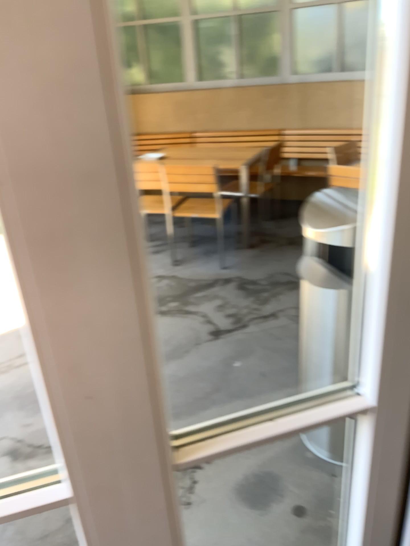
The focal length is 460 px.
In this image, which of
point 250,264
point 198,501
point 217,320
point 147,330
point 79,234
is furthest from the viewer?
point 250,264

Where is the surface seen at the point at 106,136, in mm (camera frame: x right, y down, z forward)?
(-109, -147, 517)

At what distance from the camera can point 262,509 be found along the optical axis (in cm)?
170

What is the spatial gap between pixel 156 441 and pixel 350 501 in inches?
19.5

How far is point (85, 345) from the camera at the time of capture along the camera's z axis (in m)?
0.60

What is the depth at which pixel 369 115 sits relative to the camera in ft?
2.12

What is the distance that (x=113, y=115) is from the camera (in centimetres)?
52

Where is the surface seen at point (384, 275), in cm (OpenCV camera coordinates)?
(29, 1, 74)

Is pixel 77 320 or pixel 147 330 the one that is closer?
pixel 77 320

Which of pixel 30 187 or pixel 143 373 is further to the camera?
pixel 143 373

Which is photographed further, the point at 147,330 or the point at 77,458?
the point at 77,458

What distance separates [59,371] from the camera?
1.99 ft

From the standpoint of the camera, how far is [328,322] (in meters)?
2.28

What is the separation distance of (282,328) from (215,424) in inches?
85.4

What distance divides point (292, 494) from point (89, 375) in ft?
4.67

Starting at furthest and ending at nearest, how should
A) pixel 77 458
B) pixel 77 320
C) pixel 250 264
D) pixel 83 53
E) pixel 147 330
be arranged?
pixel 250 264 > pixel 77 458 > pixel 147 330 > pixel 77 320 > pixel 83 53

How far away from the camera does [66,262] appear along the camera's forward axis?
554 mm

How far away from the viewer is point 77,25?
1.57 ft

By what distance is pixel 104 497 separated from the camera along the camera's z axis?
0.71 meters

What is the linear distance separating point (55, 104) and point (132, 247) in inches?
7.0

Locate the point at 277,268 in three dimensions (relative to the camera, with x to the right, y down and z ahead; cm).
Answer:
(59, 1, 371)

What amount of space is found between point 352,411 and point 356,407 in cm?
1

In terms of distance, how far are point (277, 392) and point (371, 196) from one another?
2.74 feet
